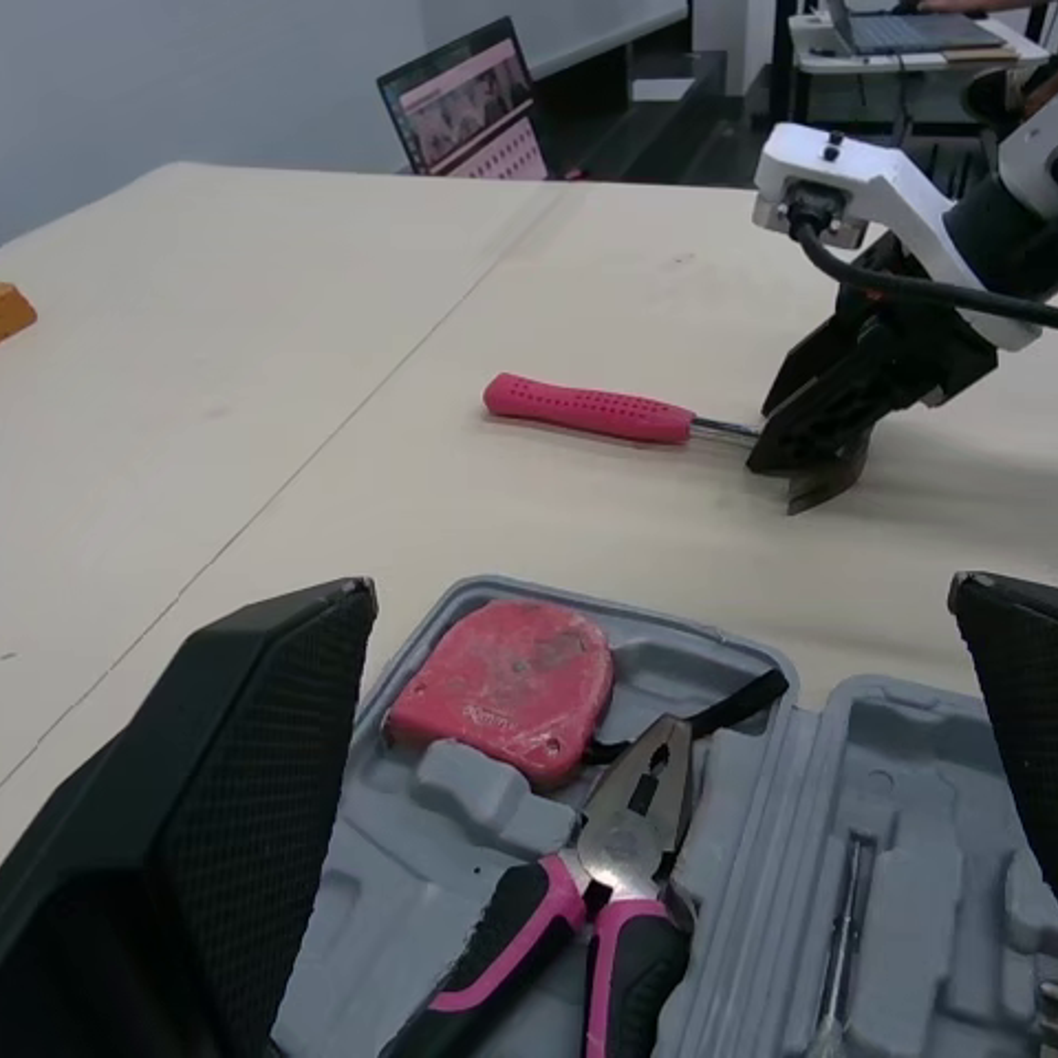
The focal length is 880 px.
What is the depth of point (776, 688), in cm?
25.5
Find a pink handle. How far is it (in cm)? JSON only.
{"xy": [624, 417], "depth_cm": 38.7}
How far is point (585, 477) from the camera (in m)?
0.374
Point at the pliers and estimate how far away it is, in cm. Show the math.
Position in the image: (609, 880)
Endpoints: (508, 871), (676, 986)
Size in pixels = sqrt((676 - 508)**2 + (986 - 871)**2) = 204 px
Physical size ~ 4.7 cm
Distance = focal length * physical size / size in pixels = 880 * 4.7 / 204 = 20.3 cm
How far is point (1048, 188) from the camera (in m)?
0.270
